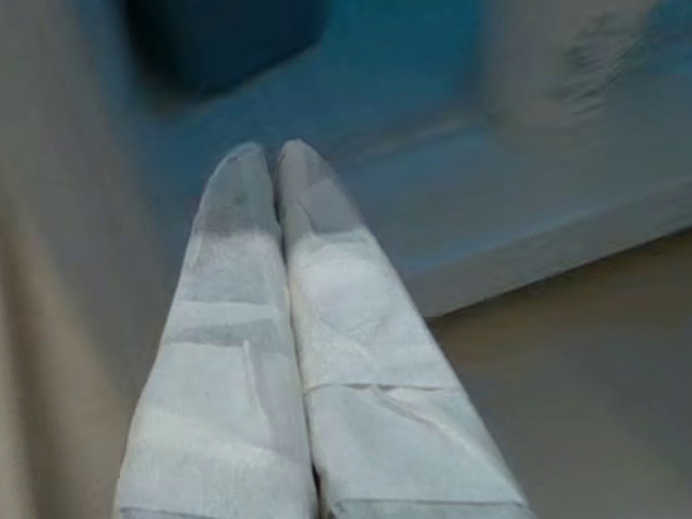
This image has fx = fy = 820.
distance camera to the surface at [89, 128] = 21 centimeters
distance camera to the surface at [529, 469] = 34 centimeters
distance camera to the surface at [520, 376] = 36 centimeters
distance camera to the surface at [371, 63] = 40 centimeters
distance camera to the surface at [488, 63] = 35 centimeters
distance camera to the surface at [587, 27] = 31 centimeters
